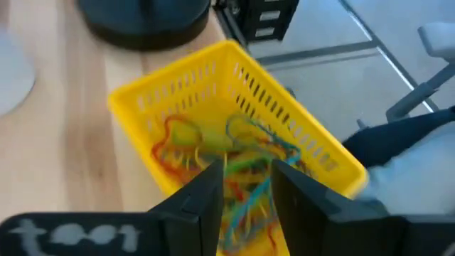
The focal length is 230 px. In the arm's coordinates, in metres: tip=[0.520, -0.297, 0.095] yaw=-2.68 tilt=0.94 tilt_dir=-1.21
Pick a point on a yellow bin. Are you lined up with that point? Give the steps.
Yellow bin: at (285, 121)
Going straight down, the gripper lands at: (231, 208)
Gap right in the image ≈ 0.040 m
Gap up in the image ≈ 0.063 m
Image right, in the arm's axes = (cos(yaw), sin(yaw)) = (cos(-2.68), sin(-2.68)) = (-0.895, -0.445)
Image up, in the arm's axes = (-sin(yaw), cos(yaw)) = (0.445, -0.895)
Move = gap right × image right + gap up × image up = 0.040 × (-0.895, -0.445) + 0.063 × (0.445, -0.895) = (-0.008, -0.074) m
Target = tip + move = (0.520, -0.297) + (-0.008, -0.074) = (0.512, -0.371) m
Distance to move = √((-0.008)² + (-0.074)²) = 0.074 m
Lined up (within 0.02 m)? 0.074 ≥ 0.02, so no
